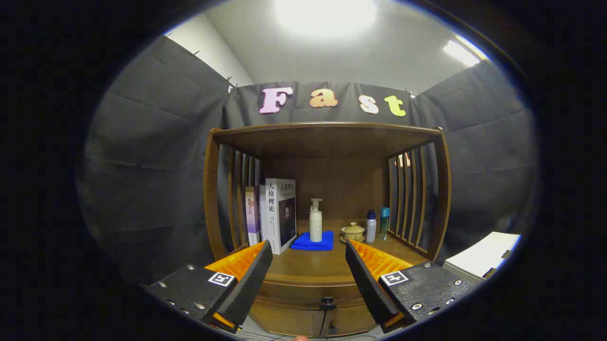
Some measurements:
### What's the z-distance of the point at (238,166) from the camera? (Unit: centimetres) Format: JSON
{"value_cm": 43.7}

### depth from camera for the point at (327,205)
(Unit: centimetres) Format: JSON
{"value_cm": 61.6}

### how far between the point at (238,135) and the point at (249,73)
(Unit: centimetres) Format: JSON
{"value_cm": 292.6}

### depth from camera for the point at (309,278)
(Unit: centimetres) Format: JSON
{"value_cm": 28.9}

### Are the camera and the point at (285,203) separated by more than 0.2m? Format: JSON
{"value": true}

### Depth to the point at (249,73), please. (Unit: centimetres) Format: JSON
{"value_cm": 211.3}

